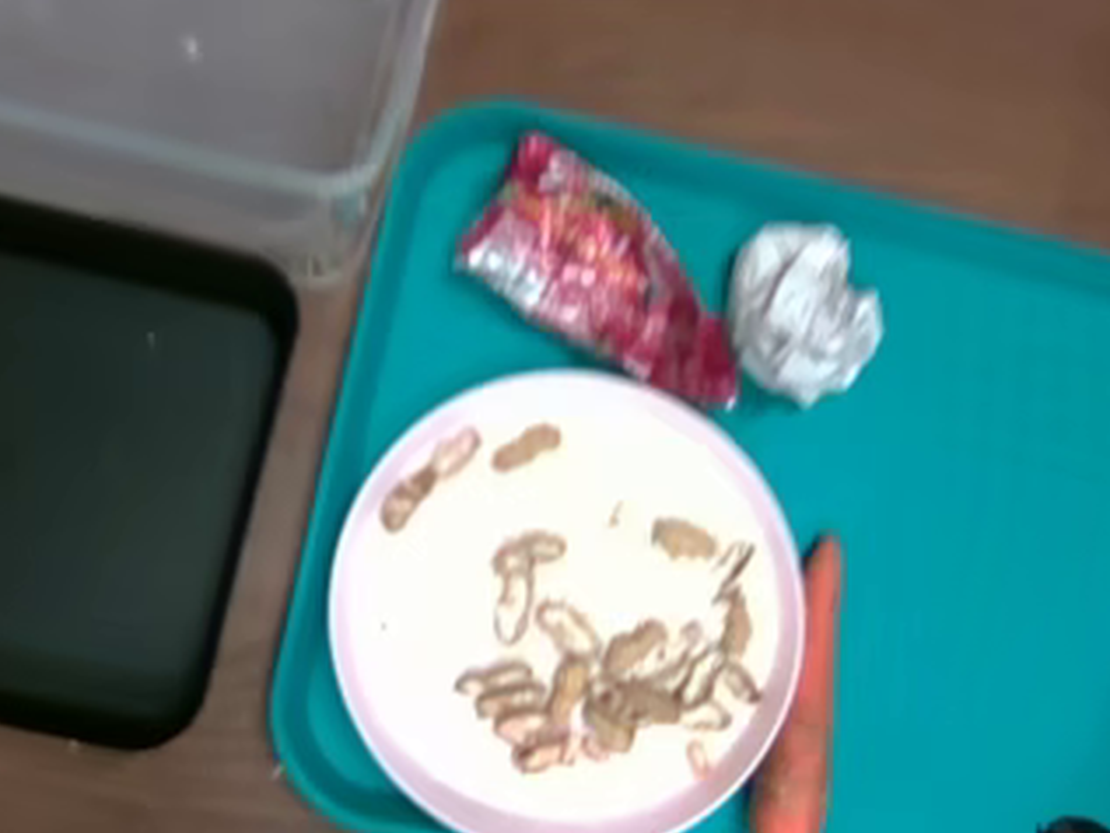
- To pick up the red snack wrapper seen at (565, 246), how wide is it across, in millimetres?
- 56 millimetres
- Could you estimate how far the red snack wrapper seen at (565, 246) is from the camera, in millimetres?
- 471 millimetres
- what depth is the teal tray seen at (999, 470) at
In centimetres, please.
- 49.6 centimetres
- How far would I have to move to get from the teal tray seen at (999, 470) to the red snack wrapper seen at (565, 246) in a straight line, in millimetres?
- 214 millimetres
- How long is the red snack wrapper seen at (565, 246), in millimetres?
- 121 millimetres
